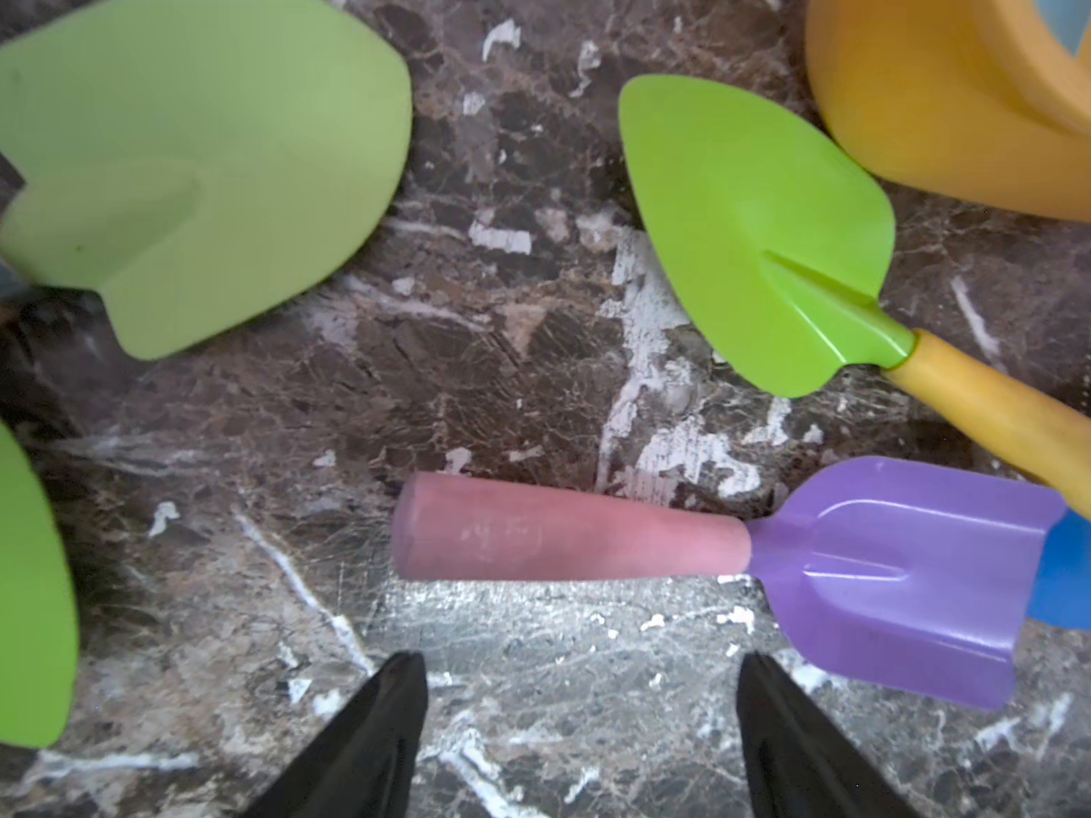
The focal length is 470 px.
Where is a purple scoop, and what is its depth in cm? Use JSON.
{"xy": [894, 562], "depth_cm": 15.4}
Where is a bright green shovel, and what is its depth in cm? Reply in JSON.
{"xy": [769, 218], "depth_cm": 14.1}
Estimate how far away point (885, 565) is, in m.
0.155
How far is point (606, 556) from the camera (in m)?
0.123
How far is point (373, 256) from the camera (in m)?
0.133
